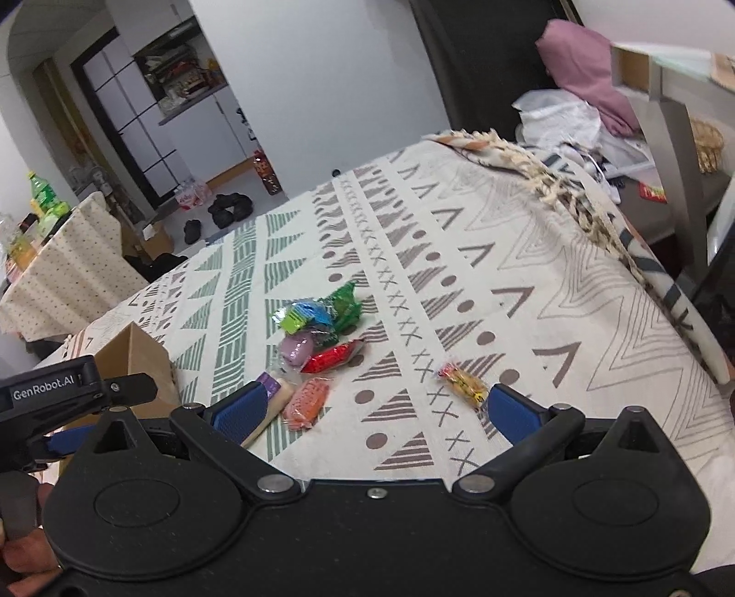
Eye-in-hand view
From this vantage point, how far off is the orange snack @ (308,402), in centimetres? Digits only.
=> 30.5
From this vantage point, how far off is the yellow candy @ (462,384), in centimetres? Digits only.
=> 26.7
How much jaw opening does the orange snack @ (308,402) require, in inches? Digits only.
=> 1.2
